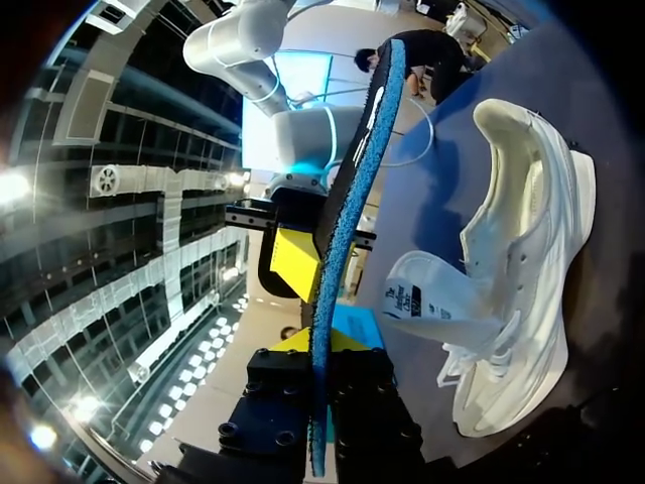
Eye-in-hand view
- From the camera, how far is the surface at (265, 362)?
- Estimated at 0.066 m.
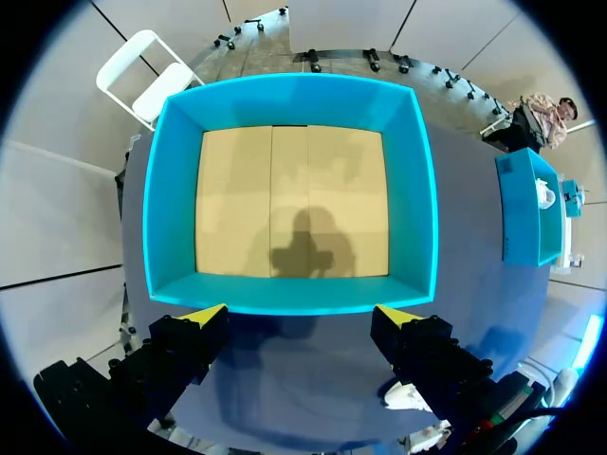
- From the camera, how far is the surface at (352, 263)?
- Estimated at 0.339 m.
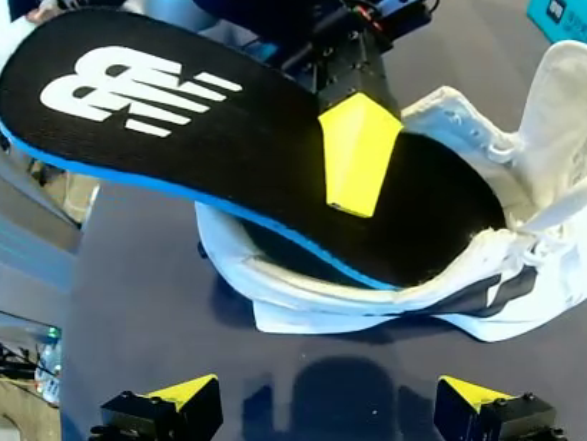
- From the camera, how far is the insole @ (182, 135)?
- Estimated at 0.073 m.
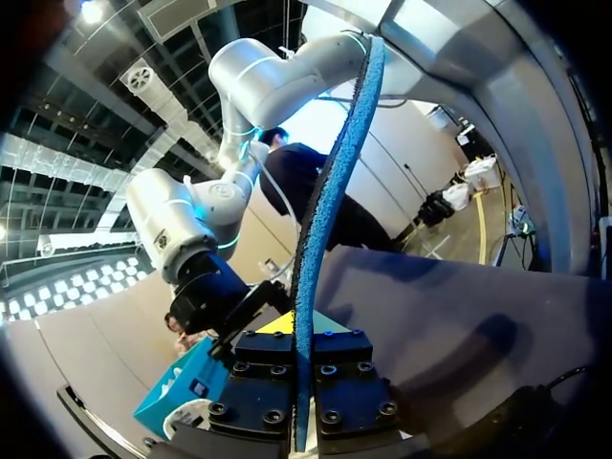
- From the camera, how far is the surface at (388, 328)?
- Estimated at 0.282 m.
